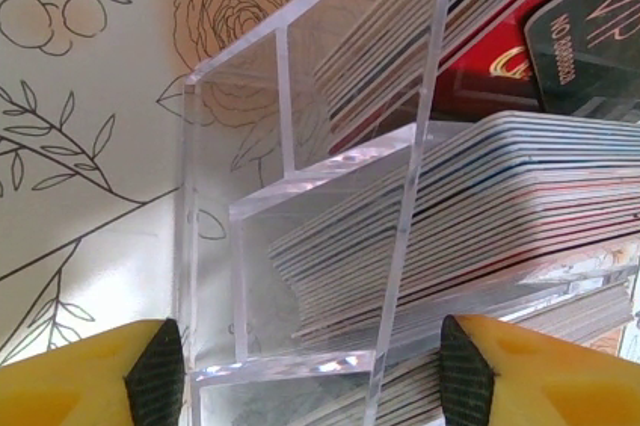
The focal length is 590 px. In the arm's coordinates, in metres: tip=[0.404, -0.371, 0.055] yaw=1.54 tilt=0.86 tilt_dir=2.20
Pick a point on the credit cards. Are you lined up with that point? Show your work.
Credit cards: at (518, 207)
Where the gripper would land if lowered vertically: (307, 346)
Offset right in the image ≈ 0.012 m
Offset up in the image ≈ 0.023 m
Image right, in the arm's axes = (cos(yaw), sin(yaw)) = (cos(1.54), sin(1.54)) = (0.031, 1.000)
Image up, in the arm's axes = (-sin(yaw), cos(yaw)) = (-1.000, 0.031)
Move = offset right × image right + offset up × image up = 0.012 × (0.031, 1.000) + 0.023 × (-1.000, 0.031) = (-0.023, 0.013) m
Target = tip + move = (0.404, -0.371) + (-0.023, 0.013) = (0.381, -0.358) m
Distance to move = √((-0.023)² + 0.013²) = 0.026 m
Lined up (within 0.02 m)? 0.026 ≥ 0.02, so no
